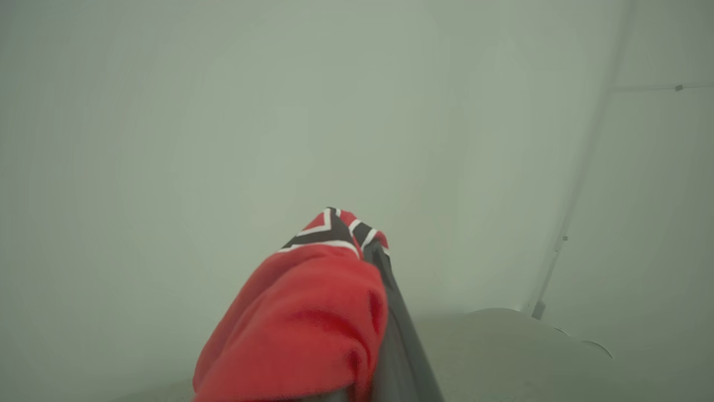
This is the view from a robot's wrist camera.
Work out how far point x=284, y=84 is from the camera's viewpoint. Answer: 459 mm
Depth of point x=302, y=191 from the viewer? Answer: 539 mm
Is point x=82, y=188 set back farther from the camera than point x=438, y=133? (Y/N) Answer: N
